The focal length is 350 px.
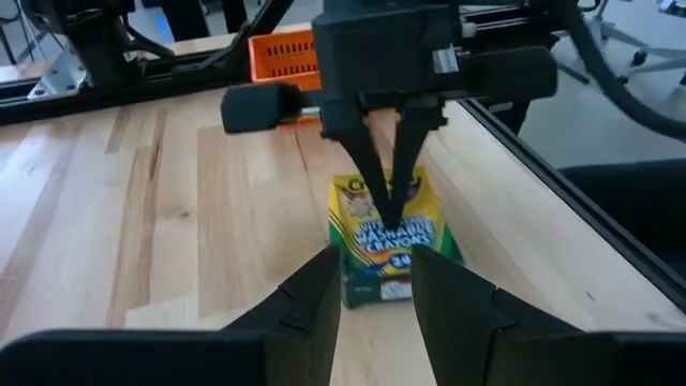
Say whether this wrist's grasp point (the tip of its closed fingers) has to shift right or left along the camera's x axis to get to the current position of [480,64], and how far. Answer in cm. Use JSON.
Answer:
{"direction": "right", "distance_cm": 6.6}

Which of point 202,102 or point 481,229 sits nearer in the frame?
point 481,229

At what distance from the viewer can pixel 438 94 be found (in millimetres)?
202

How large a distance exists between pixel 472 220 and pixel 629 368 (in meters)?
0.232

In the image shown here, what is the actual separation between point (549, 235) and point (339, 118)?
173 mm

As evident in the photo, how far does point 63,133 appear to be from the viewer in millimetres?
362

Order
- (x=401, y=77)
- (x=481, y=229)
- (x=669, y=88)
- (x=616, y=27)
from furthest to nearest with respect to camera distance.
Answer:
(x=616, y=27) → (x=669, y=88) → (x=481, y=229) → (x=401, y=77)

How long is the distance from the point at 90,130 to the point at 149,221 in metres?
0.176

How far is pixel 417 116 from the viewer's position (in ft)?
0.660

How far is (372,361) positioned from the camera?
19.0cm

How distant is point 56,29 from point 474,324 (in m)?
0.444

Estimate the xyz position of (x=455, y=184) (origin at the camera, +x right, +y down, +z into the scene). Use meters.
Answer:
(0.090, -0.009, 0.286)

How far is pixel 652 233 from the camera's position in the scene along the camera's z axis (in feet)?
1.785

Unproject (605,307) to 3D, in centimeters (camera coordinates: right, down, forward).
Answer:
(15.5, 6.7, 20.6)

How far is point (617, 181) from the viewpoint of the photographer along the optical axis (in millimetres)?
588

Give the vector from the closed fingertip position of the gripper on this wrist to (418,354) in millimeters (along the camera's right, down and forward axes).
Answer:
(30, 69, 82)

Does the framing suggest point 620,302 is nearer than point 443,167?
Yes

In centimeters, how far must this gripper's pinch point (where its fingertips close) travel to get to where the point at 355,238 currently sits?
9.9

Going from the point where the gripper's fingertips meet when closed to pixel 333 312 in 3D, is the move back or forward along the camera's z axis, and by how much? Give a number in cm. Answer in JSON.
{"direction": "back", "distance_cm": 2.6}

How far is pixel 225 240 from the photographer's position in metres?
0.254

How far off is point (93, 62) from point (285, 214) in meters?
0.293

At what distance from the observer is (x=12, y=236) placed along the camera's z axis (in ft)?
0.867

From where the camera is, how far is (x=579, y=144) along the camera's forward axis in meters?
1.664

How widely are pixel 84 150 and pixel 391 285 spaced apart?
0.330 metres

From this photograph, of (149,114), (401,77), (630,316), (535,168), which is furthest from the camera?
(149,114)

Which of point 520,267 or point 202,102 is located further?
point 202,102

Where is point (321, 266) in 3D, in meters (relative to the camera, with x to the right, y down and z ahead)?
(-0.006, 0.018, 0.087)
